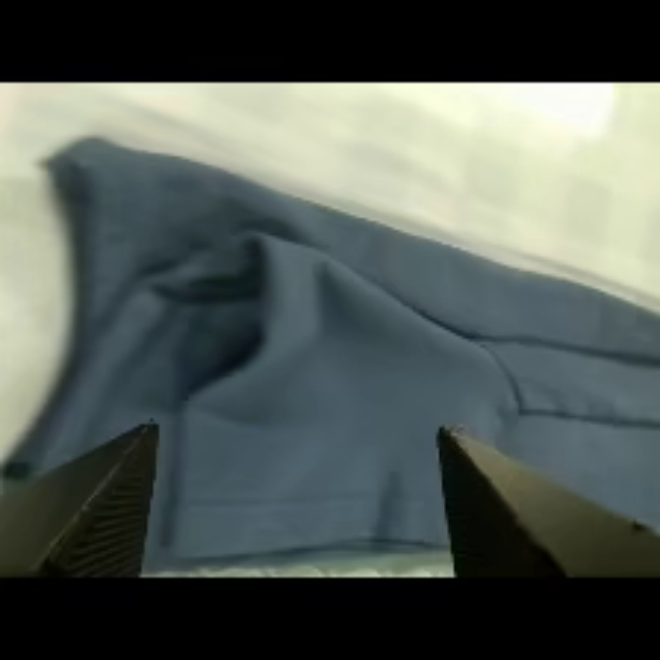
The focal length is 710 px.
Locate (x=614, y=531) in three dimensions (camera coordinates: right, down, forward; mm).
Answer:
(36, 22, 83)

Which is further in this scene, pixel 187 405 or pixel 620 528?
pixel 187 405

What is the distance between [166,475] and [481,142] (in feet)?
0.831

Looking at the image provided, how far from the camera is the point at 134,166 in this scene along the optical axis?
31.4 centimetres

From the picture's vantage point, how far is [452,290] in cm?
39.2

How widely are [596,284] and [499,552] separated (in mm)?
389

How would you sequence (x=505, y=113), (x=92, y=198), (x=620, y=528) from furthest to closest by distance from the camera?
(x=505, y=113) > (x=92, y=198) > (x=620, y=528)

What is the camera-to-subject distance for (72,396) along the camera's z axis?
0.302 m

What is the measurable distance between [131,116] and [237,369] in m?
0.124

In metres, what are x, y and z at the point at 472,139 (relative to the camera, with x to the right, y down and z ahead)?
(0.094, -0.114, 0.401)

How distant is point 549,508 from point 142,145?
0.896 ft

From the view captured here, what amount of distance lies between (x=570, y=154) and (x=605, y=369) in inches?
5.35

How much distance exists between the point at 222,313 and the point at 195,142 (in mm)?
80

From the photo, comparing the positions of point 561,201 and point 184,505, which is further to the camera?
point 561,201

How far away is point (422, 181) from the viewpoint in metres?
0.385

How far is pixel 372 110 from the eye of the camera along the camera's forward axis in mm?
371

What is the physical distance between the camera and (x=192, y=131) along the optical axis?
32.8 cm

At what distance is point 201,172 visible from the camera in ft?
1.075

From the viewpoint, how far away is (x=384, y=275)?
0.372 metres

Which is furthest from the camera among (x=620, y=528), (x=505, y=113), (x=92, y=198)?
(x=505, y=113)

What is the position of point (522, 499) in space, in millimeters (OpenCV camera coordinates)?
(28, 21, 92)

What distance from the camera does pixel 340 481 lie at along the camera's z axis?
1.176 feet
